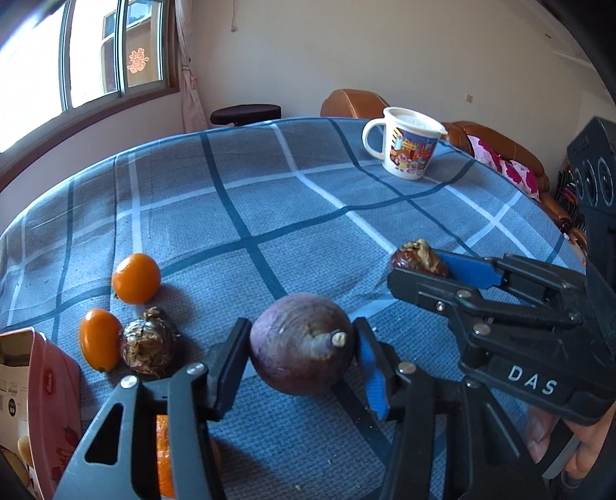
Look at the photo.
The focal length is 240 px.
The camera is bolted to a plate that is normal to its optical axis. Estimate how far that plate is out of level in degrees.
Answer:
About 47 degrees
